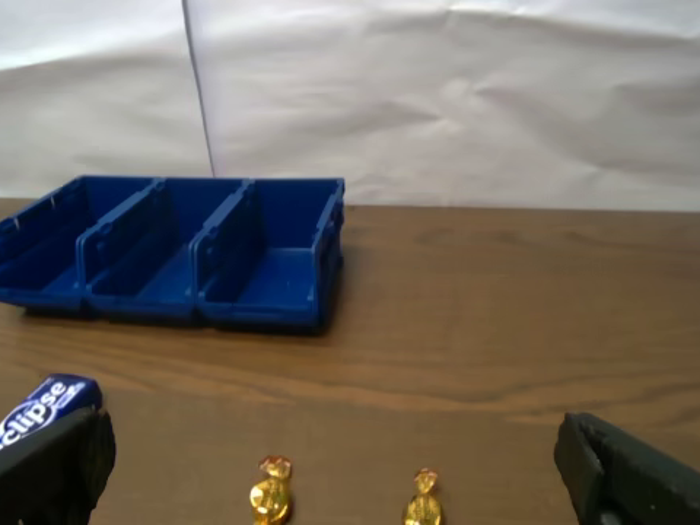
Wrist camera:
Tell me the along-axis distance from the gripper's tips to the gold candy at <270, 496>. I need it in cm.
9.5 cm
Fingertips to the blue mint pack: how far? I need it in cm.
28.4 cm
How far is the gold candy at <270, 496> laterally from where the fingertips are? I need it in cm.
4.0 cm to the left
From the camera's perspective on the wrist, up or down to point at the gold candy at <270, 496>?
down
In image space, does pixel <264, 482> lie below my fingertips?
yes
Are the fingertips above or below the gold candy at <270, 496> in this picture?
above
